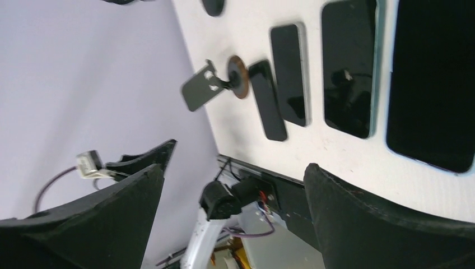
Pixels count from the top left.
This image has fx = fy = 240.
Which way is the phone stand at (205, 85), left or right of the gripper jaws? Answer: Left, that's it.
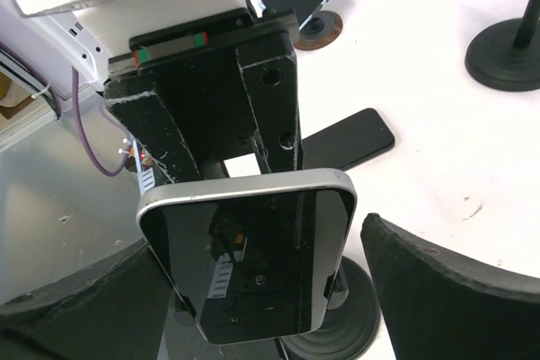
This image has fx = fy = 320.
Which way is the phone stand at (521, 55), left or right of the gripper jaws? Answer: Right, that's it.
